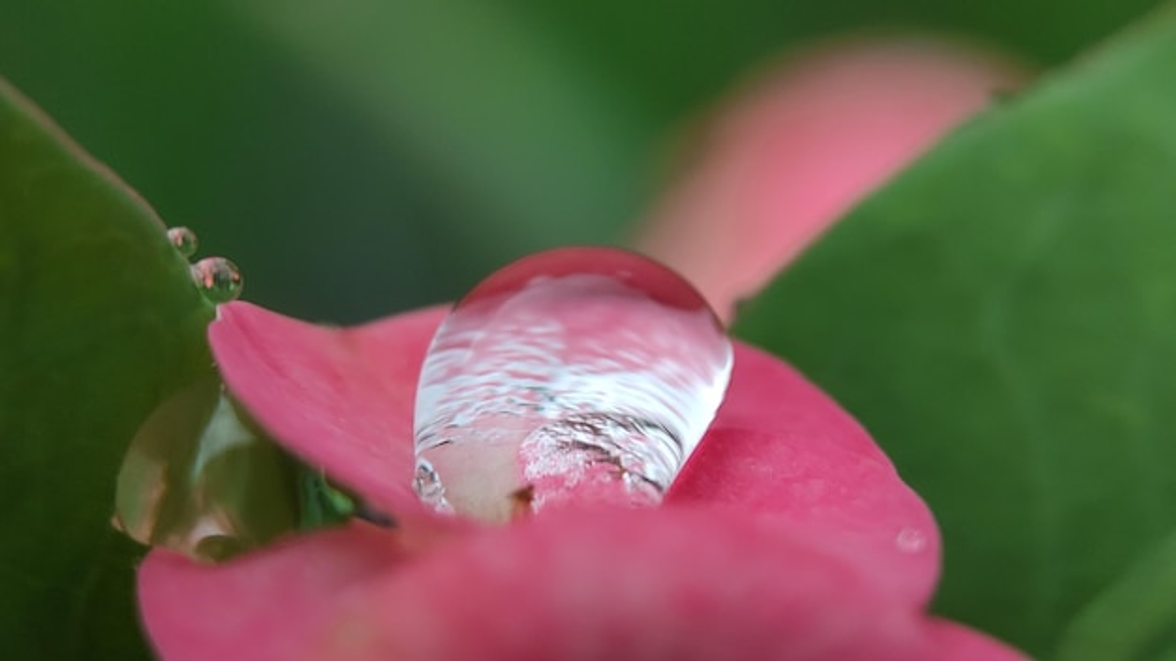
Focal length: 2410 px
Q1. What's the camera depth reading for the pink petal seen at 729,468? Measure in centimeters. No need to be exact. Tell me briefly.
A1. Its depth is about 4 centimetres.

